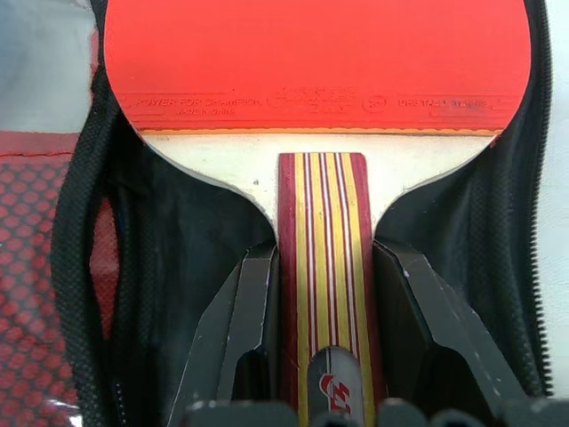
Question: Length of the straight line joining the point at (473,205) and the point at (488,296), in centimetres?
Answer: 3.0 cm

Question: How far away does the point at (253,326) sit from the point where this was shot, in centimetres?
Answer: 6.2 cm

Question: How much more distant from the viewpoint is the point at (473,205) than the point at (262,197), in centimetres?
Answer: 2.3 cm

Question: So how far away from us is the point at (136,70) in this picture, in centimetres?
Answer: 10.2 cm

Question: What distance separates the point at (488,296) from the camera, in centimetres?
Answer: 11.0 cm

